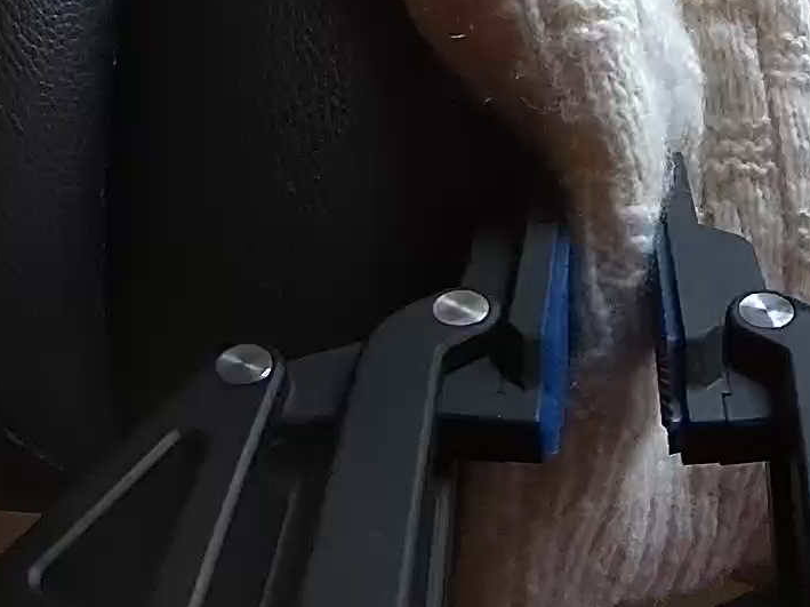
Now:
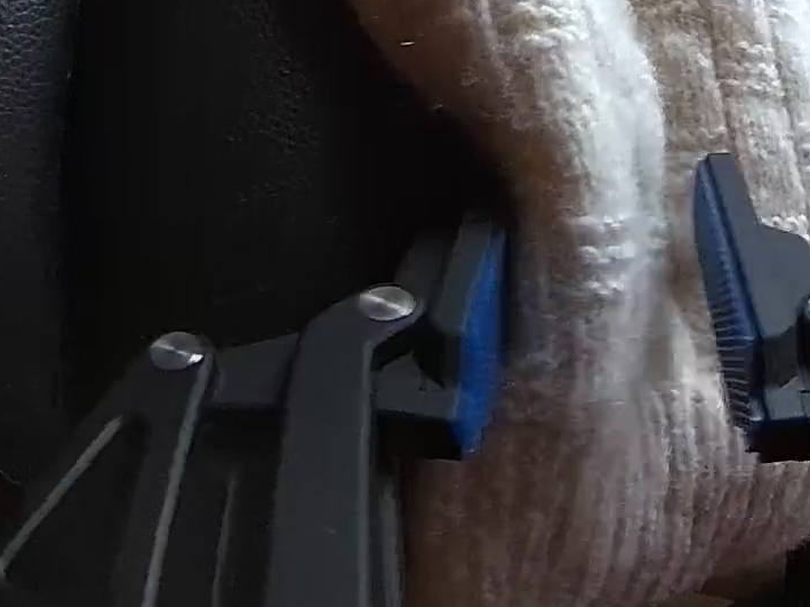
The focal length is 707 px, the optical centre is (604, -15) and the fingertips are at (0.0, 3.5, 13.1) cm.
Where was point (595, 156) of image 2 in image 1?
[645, 147]
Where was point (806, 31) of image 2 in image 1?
out of view
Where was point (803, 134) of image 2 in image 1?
out of view
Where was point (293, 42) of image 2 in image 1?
[340, 26]
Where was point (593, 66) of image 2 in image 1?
[641, 57]
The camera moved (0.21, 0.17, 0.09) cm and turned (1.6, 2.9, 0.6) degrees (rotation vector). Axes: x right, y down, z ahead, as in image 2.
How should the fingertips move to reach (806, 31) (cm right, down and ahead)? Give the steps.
Match in image 1: out of view, so can't triangulate
Depth ≈ 16.7 cm
Right of the camera = (x - centre x) · depth / focal length = (806 - 604) · 16.7 / 707 = 4.8 cm
Down from the camera = (y - centre y) · depth / focal length = (31 - (-15)) · 16.7 / 707 = 1.1 cm
From the fingertips = (right, down, depth) - fingertips = (4.8, 1.1, 16.7) - (0.0, 3.5, 13.1) = (4.8, -2.4, 3.6) cm
Is that point where the fingertips would close? no
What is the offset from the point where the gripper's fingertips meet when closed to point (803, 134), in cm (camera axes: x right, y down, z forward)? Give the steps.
Match in image 1: out of view, so can't triangulate
Depth ≈ 15.2 cm
Right of the camera ≈ 4.5 cm
Down from the camera ≈ 3.4 cm
From the fingertips = (right, down, depth) - fingertips = (4.5, 3.4, 15.2) - (0.0, 3.5, 13.1) = (4.5, -0.1, 2.1) cm
Is that point where the fingertips would close? no
